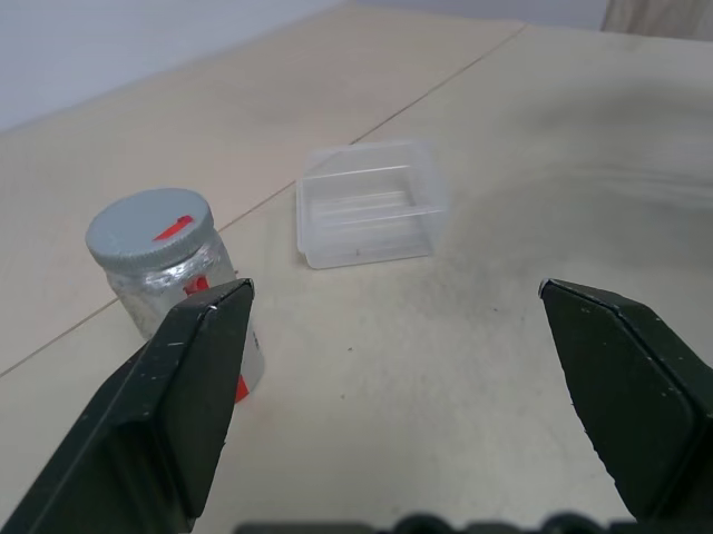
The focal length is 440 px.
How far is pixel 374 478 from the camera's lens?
0.632 feet

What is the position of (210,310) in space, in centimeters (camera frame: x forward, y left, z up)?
(7.8, 2.6, -0.8)

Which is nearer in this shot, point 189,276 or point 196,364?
point 196,364

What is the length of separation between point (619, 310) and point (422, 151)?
0.293 meters

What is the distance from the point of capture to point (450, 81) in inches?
20.55

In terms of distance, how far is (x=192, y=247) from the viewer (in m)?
0.173

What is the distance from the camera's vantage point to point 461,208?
1.092 feet

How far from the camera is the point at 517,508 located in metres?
0.179

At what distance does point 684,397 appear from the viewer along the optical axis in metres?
0.061

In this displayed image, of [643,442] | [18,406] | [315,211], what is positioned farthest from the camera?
[315,211]

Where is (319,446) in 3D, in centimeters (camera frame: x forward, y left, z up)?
(20.5, 1.8, -8.3)

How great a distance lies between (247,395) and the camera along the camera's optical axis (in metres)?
0.227

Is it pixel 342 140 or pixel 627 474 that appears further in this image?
pixel 342 140

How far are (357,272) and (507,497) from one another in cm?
15.7

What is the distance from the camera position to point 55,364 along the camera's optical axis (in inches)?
9.80

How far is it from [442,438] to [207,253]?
13.5cm

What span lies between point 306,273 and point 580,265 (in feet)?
0.583

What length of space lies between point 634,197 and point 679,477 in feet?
1.071

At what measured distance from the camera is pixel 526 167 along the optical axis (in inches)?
14.52

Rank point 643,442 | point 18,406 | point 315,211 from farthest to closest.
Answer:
1. point 315,211
2. point 18,406
3. point 643,442

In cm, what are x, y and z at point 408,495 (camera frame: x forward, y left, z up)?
(18.7, -2.2, -9.7)

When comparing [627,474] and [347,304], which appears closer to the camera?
[627,474]

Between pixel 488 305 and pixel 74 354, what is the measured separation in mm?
245
